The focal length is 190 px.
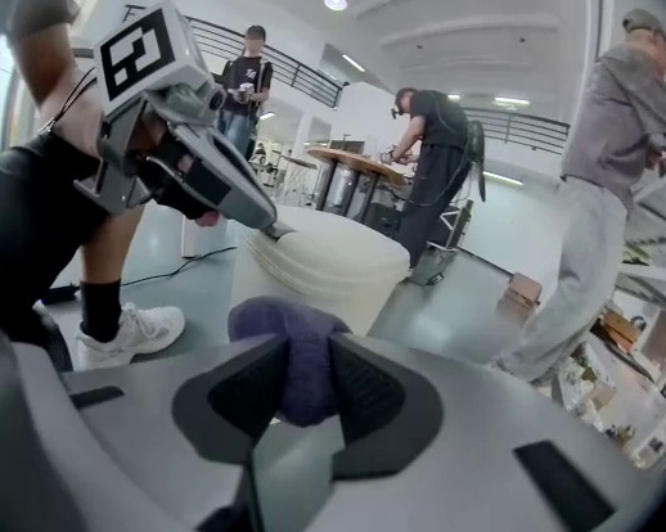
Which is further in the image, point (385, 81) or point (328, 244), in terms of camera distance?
point (385, 81)

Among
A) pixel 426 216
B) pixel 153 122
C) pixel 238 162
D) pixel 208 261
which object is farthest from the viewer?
pixel 426 216

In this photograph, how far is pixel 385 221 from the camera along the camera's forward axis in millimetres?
2344

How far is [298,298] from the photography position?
0.657ft

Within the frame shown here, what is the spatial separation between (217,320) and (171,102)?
23.47 inches

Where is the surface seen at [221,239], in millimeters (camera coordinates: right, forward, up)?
(-654, 1016, 144)

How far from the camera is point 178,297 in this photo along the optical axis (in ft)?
1.736

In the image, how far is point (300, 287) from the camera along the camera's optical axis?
0.191m

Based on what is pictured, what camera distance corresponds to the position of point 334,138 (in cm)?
455.1

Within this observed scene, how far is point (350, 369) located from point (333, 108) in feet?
21.868

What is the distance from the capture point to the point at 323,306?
0.209 metres

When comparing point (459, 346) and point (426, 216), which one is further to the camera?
point (426, 216)

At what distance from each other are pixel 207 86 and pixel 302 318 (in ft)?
0.617

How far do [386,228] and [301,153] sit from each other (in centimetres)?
401.7

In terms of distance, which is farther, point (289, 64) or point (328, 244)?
point (289, 64)

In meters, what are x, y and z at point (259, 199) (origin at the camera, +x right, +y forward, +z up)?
(-0.058, 0.138, 0.052)

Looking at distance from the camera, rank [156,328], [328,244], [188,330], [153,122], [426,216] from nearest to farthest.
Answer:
[153,122]
[328,244]
[156,328]
[188,330]
[426,216]

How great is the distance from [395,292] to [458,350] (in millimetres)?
490

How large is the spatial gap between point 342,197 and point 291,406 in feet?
9.246

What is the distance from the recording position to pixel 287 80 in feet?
11.947

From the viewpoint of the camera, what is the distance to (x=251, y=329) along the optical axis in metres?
0.116

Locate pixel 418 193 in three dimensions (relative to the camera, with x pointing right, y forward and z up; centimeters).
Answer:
(58.7, 121.0, 47.3)

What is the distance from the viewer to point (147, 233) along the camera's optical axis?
2.410 ft
